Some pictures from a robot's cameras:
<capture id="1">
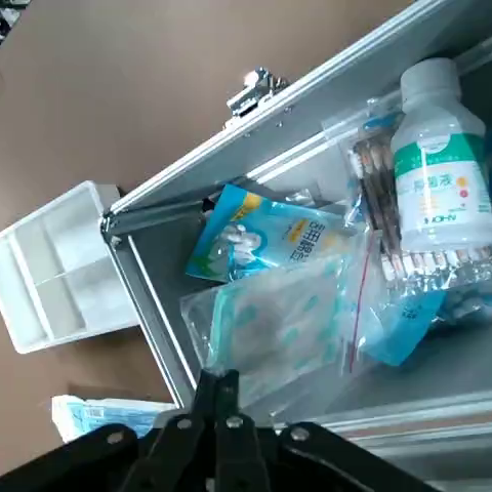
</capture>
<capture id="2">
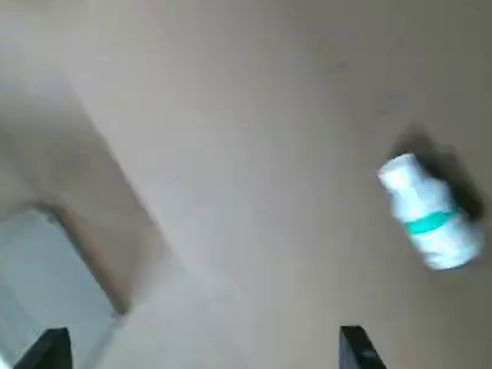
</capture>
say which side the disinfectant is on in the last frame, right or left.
right
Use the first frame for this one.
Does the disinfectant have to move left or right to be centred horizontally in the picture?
left
